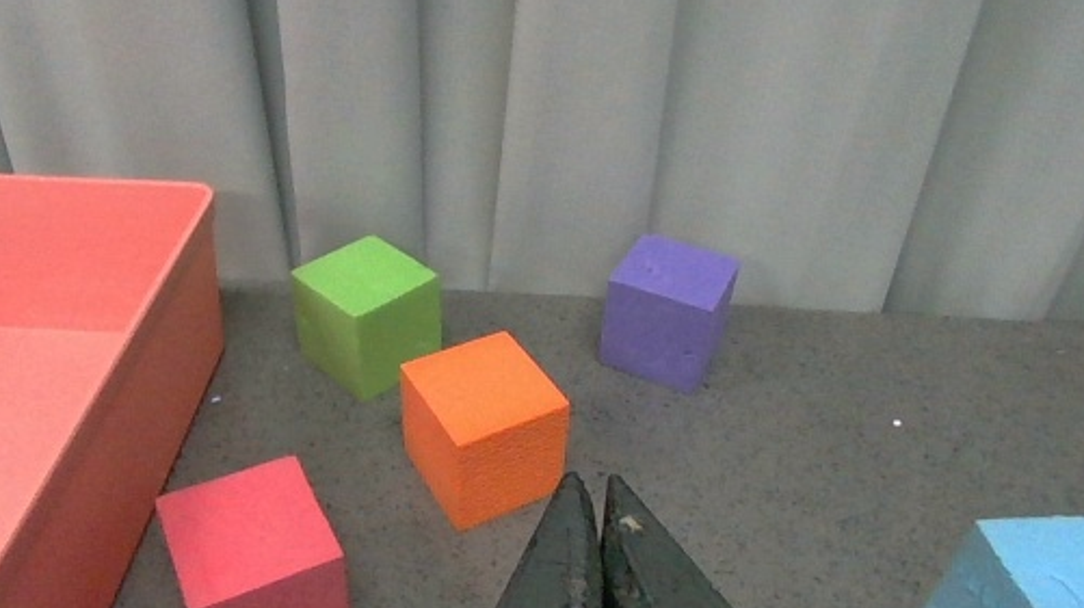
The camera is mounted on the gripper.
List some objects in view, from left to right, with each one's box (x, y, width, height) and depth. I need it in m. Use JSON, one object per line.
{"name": "green cube", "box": [292, 236, 149, 164], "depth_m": 0.459}
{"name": "orange cube", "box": [400, 331, 169, 199], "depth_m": 0.388}
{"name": "purple cube", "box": [599, 234, 141, 158], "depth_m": 0.483}

